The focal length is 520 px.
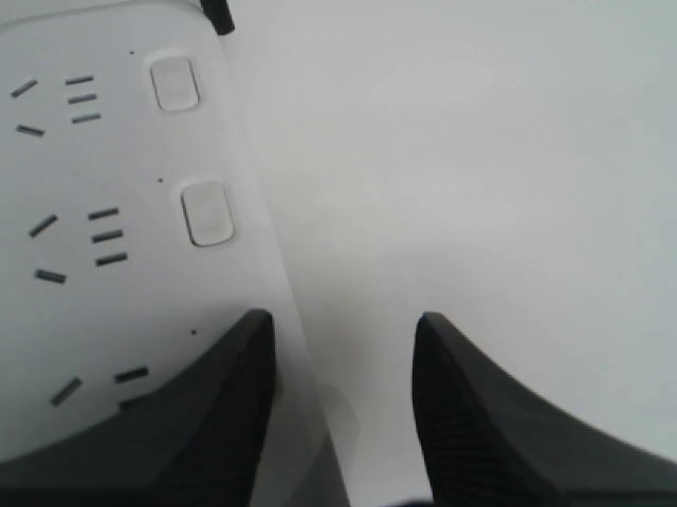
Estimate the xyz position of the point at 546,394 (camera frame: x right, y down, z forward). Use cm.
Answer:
(6.2, 4.9, 15.7)

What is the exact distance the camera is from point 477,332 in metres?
0.161

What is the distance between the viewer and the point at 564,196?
0.590 feet

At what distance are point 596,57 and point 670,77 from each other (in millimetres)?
29

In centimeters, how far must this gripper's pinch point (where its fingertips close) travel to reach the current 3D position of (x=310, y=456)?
2.1

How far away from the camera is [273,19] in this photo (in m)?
0.194

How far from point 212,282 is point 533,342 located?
99 mm

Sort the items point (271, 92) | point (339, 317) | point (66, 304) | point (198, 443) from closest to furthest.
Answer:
point (198, 443)
point (66, 304)
point (339, 317)
point (271, 92)

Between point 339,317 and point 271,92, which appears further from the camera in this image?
point 271,92

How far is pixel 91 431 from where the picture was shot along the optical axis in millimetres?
68

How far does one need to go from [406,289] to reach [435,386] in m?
0.065

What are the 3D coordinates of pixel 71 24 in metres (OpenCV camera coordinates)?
(-0.077, -0.060, 0.153)

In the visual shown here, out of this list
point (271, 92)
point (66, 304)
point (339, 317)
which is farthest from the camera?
point (271, 92)

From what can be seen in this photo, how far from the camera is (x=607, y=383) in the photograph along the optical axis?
0.523 feet

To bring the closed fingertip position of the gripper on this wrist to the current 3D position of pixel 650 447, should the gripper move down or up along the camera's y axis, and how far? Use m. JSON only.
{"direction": "down", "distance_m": 0.030}

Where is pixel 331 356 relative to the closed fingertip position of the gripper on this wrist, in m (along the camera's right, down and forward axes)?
(-0.003, 0.003, 0.035)

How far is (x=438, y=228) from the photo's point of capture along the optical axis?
0.172m

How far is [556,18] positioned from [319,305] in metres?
0.147

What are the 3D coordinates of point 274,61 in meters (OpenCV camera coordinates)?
(-0.023, -0.061, 0.188)

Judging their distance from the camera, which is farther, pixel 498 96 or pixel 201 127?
pixel 498 96

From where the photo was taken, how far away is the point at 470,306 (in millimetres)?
164

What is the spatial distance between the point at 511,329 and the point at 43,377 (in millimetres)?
129

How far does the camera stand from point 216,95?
150 mm

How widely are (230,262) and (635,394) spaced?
0.417ft

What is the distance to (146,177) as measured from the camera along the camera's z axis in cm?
14.0

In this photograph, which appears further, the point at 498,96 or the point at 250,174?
the point at 498,96

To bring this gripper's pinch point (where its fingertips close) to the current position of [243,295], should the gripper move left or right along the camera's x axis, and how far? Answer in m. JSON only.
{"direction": "left", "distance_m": 0.025}
